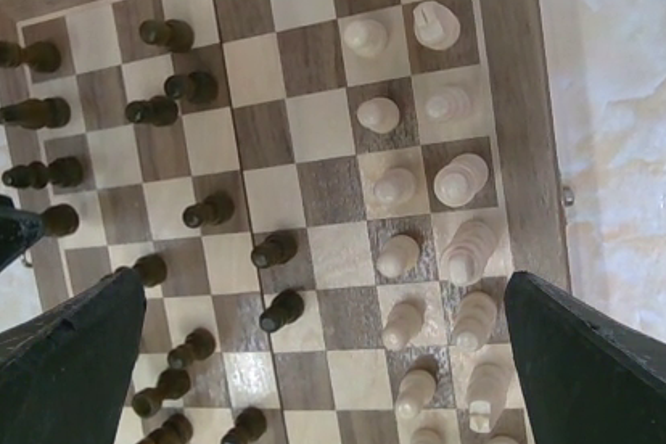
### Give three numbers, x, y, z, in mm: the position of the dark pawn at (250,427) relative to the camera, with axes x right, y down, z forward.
(-45, 114, 315)

